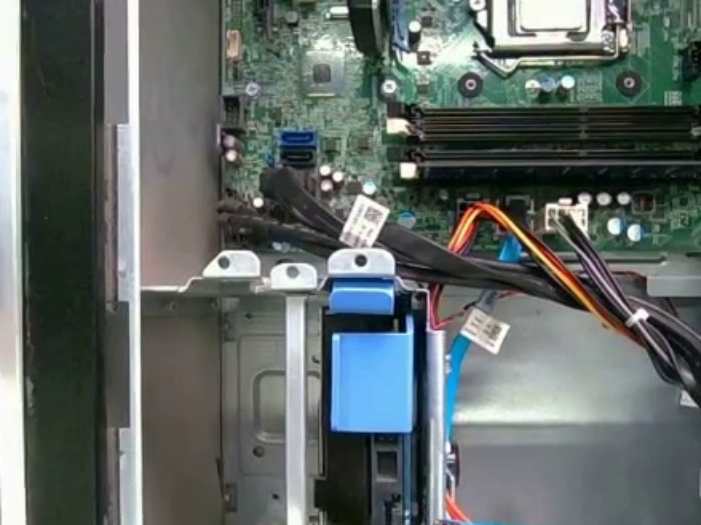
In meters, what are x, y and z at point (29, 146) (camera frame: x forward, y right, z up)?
(0.157, -0.077, 0.028)

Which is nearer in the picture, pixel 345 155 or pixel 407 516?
pixel 407 516

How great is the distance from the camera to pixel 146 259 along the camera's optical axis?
0.22 meters

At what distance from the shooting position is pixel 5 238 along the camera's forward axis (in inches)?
13.43

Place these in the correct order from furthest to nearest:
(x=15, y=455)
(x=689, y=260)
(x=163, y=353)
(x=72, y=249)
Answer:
1. (x=15, y=455)
2. (x=689, y=260)
3. (x=163, y=353)
4. (x=72, y=249)

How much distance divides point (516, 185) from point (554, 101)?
4.6 centimetres

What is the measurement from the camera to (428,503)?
0.17m

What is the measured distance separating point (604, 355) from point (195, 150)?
21.8cm

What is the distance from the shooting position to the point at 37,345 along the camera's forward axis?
0.503 ft

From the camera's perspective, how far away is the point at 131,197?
161mm

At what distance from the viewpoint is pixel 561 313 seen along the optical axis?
31.3 cm

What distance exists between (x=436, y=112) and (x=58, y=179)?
0.19m

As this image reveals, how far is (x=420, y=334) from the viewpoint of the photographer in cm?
17.4

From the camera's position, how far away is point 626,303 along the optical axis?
240 millimetres

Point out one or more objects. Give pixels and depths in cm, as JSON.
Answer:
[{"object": "disk", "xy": [369, 382], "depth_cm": 16.3}]

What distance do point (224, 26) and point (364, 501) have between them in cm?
24.7

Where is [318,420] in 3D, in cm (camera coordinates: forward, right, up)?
(16.9, -0.9, -4.3)

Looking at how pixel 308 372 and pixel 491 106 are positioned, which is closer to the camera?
pixel 308 372
